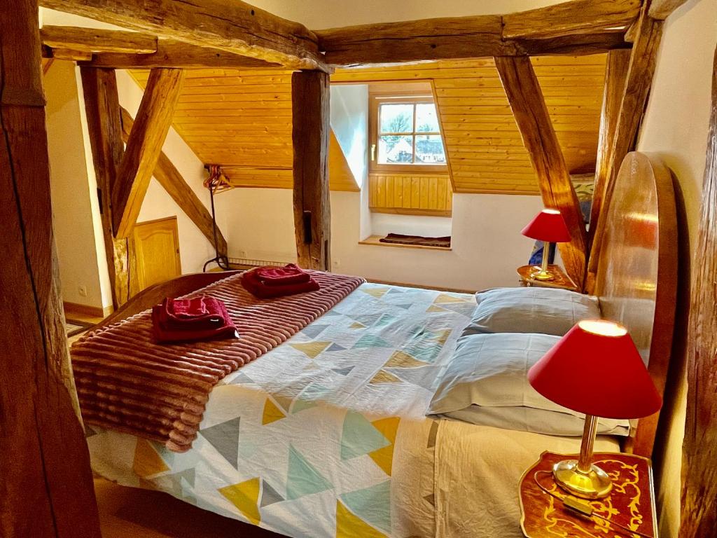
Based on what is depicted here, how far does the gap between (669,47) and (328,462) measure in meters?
2.01

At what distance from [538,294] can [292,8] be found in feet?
7.55

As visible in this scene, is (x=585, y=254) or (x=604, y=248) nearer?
(x=604, y=248)

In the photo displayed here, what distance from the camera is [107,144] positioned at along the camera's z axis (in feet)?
12.6

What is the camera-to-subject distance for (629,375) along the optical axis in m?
1.10

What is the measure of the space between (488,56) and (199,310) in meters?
2.14

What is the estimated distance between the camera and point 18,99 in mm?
1146

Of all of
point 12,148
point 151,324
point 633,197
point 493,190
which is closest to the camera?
point 12,148

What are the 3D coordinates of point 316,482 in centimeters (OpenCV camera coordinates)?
(-14, 71, 163)

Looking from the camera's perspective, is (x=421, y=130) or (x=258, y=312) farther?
(x=421, y=130)

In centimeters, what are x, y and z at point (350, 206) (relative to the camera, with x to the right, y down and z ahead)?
(-9, -69, 538)

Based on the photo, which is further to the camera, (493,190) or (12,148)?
(493,190)

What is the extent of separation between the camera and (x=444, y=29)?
112 inches

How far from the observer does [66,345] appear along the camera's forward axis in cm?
133

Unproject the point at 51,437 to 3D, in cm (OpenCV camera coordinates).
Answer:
(-82, 45, 130)

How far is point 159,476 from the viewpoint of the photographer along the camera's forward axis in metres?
1.80

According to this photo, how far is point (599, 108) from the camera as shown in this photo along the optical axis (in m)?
3.60

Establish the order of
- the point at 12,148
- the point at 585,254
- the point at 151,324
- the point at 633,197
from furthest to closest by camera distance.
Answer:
the point at 585,254 > the point at 151,324 > the point at 633,197 > the point at 12,148

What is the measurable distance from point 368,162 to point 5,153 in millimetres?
4461

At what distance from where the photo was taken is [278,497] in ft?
5.49

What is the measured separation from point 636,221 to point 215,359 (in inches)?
64.9

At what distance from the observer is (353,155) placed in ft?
16.5

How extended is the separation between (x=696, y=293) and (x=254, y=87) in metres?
3.86
